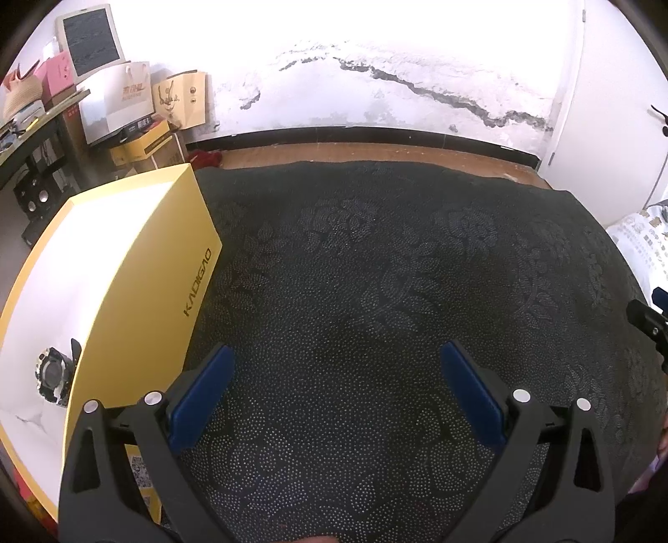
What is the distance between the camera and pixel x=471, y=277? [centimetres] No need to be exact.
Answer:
24 centimetres.
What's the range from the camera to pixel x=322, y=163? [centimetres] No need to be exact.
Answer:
39 centimetres.
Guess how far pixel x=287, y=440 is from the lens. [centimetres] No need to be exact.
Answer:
15 centimetres.
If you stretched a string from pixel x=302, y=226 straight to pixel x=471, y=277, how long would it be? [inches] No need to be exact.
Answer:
8 inches.
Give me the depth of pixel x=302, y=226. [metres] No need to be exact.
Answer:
0.29 metres.
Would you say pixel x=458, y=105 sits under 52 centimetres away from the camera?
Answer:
No.
